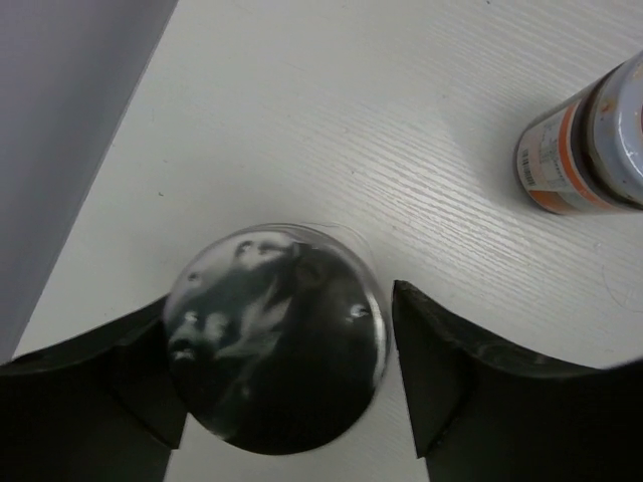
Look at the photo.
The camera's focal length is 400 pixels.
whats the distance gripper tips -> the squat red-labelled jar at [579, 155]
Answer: 4.8 inches.
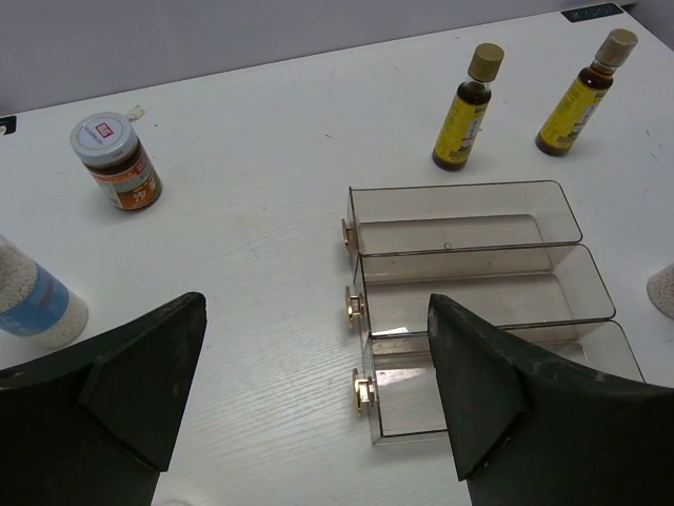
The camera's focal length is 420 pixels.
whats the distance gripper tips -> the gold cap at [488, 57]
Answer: 14.2 inches.
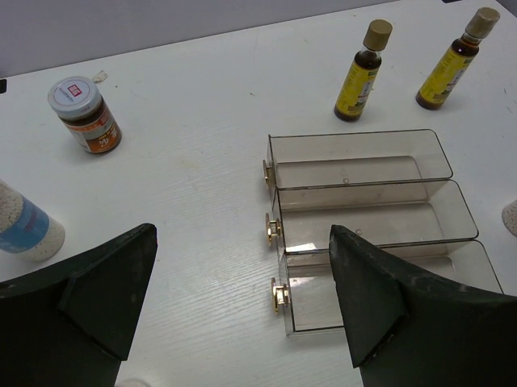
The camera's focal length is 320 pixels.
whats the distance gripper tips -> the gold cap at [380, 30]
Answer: 14.0 inches.
